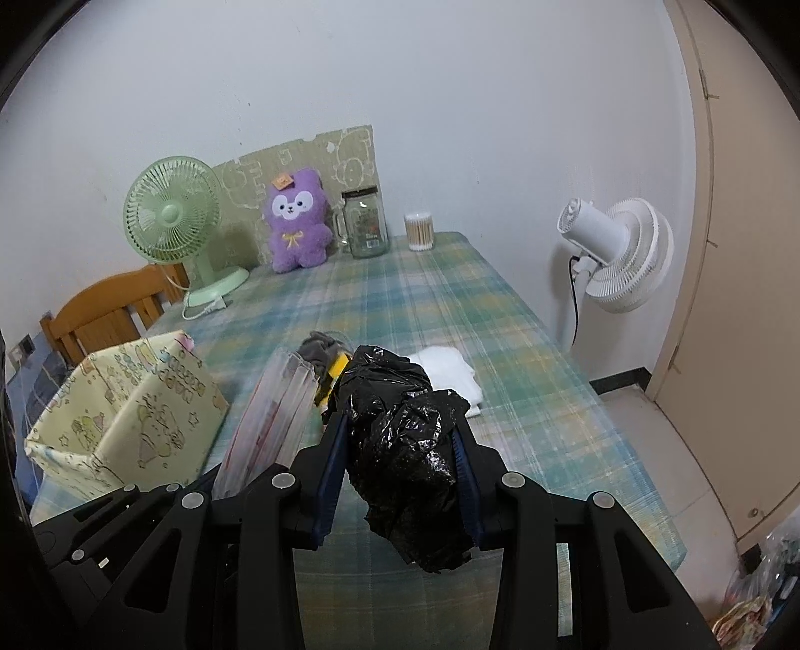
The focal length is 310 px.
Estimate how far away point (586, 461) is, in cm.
18.2
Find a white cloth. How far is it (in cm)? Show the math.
Pixel: (445, 366)
Endpoints: (428, 347), (480, 412)
Size in pixels = sqrt((480 - 428)**2 + (412 - 347)**2) = 83 px
Physical size ~ 7.1 cm
Distance = focal length * physical size / size in pixels = 310 * 7.1 / 83 = 26.5 cm
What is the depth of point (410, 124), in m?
0.548
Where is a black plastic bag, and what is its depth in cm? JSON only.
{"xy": [401, 466], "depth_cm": 10.0}
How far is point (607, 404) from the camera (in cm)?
105.1
